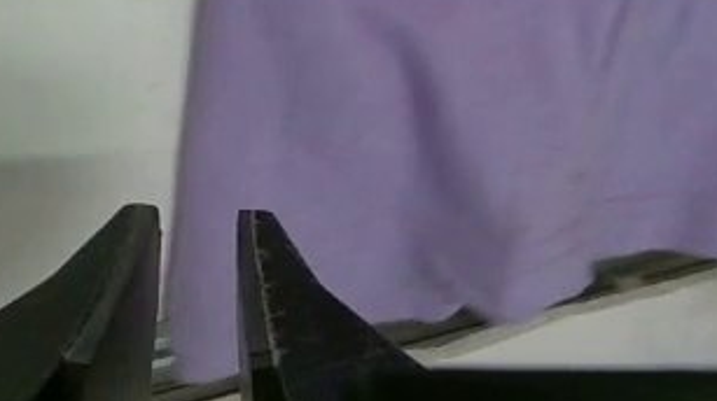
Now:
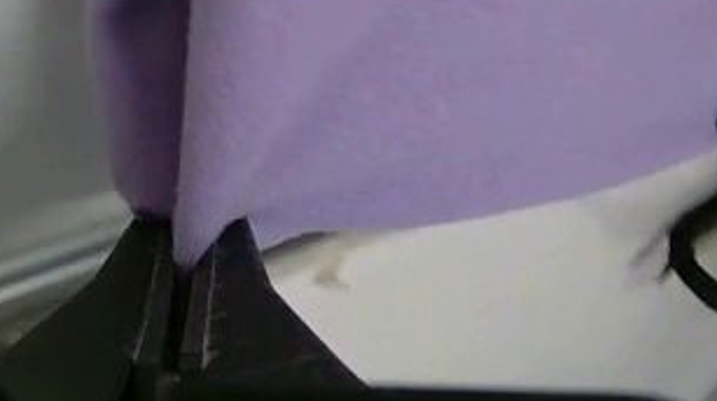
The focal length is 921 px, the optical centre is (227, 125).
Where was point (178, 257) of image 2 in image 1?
on the gripper
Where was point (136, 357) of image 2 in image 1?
on the gripper
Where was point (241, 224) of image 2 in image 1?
on the gripper
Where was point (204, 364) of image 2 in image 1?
on the gripper
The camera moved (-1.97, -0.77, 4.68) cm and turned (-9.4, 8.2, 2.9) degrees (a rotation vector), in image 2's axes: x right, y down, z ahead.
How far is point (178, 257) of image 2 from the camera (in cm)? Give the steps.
In image 1: it moves with the camera, so can't triangulate
Depth by eye ≈ 11.8 cm
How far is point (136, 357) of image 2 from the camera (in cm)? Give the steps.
In image 1: it moves with the camera, so can't triangulate
Depth by eye ≈ 8.5 cm
